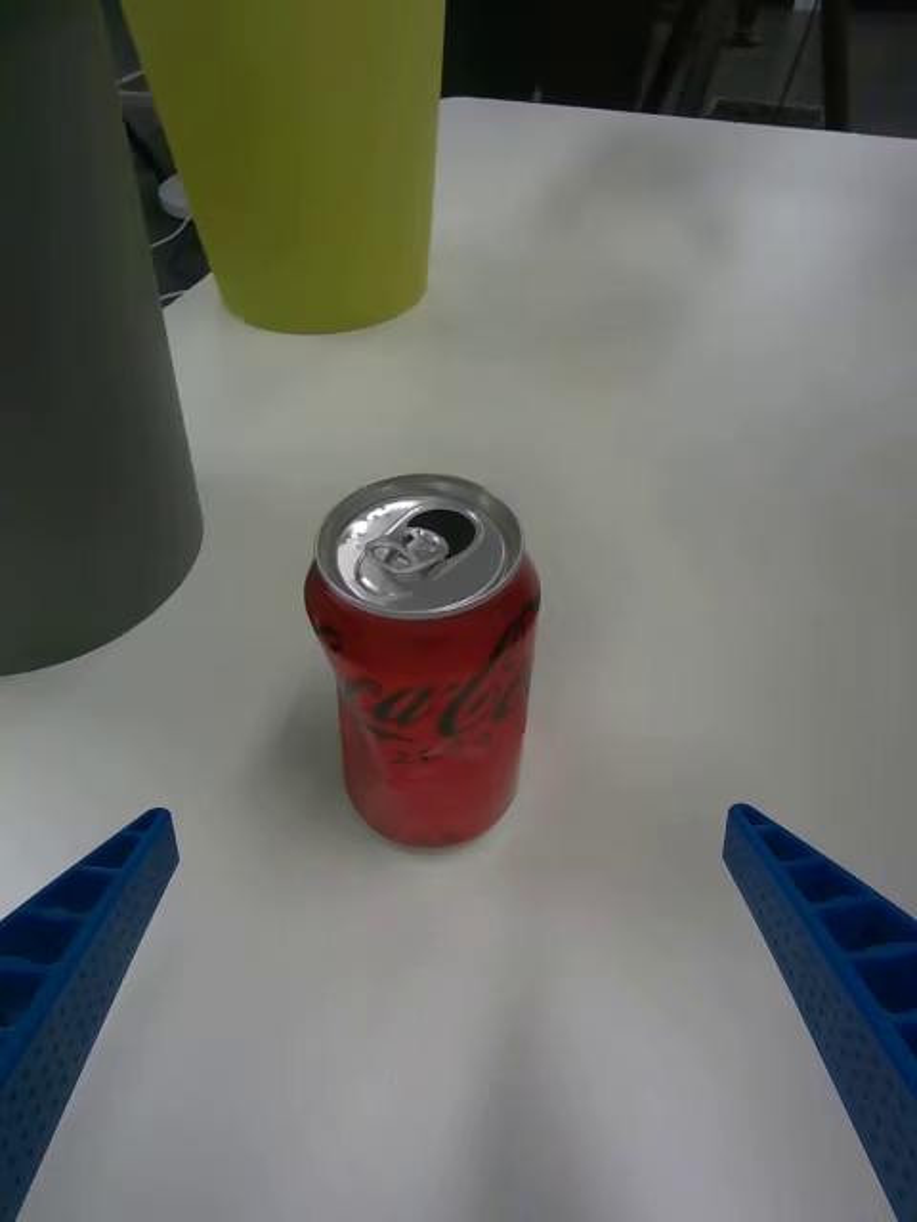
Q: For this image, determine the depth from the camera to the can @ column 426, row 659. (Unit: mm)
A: 186mm.
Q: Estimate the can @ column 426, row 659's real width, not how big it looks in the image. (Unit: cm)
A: Something like 5.5cm.
